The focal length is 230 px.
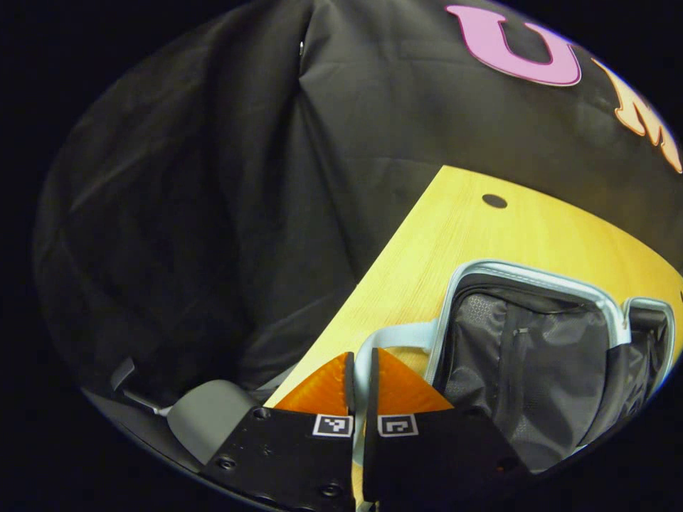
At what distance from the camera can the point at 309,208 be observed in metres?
0.610

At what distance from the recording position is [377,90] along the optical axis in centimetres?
40.4

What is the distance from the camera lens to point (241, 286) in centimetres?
56.8

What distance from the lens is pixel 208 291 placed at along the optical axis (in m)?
0.503

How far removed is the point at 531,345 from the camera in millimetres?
143

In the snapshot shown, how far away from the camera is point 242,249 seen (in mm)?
537

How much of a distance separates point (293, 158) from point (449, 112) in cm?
40.3

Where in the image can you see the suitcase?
(538, 355)

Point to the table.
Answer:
(481, 227)

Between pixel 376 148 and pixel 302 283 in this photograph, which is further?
pixel 302 283

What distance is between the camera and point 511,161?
0.375 metres

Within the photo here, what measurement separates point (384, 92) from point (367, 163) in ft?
0.745

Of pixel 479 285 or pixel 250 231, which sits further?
pixel 250 231

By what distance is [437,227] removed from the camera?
304 mm

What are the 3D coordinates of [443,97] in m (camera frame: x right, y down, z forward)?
(0.212, -0.406, 0.349)

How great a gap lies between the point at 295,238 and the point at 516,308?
0.549 meters

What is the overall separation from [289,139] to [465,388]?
2.069 feet

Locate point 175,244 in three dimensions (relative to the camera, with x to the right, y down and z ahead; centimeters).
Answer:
(-36.8, -3.0, 40.4)

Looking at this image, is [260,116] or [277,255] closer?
[260,116]
